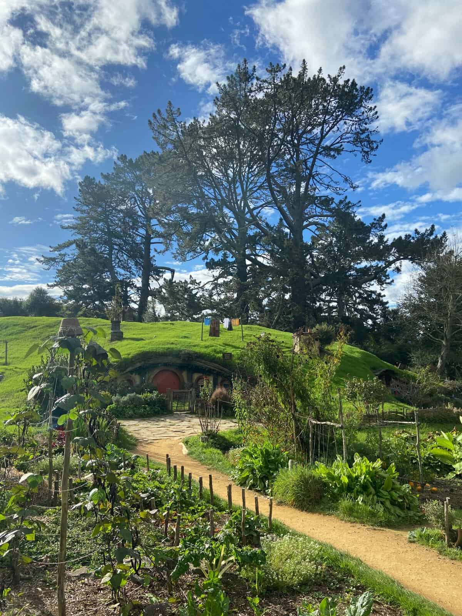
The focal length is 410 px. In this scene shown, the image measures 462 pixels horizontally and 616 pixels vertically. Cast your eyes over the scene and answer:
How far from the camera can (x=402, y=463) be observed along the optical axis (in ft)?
26.6

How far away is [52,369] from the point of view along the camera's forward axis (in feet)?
9.09

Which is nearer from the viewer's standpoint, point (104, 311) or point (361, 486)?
point (361, 486)

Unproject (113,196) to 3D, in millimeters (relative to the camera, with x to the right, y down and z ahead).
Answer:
(-12558, -11898, 44344)

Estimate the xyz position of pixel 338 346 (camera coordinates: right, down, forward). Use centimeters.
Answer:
(253, 90, 976)

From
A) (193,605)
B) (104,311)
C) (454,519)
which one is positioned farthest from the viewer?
(104,311)

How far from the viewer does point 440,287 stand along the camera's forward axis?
2878cm

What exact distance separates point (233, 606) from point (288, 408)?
550 cm

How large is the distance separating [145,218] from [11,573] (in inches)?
1777

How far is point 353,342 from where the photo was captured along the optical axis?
109 ft

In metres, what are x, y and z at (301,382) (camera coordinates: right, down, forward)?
(1.53, 1.62, 9.02)

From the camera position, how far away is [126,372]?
19516mm

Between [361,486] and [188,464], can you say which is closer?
[361,486]

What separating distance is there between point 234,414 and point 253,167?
2500cm

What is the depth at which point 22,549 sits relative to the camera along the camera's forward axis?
4.38m

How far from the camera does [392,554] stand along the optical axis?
5199 millimetres

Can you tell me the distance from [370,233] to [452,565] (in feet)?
94.6

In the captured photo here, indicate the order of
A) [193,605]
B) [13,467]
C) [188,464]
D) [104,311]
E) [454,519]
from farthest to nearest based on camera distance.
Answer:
[104,311], [188,464], [13,467], [454,519], [193,605]

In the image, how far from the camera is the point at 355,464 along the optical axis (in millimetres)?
7160

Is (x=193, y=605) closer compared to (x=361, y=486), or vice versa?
(x=193, y=605)

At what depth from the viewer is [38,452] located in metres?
7.47

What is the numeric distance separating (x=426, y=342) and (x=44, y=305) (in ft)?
123

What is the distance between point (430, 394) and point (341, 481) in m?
15.4
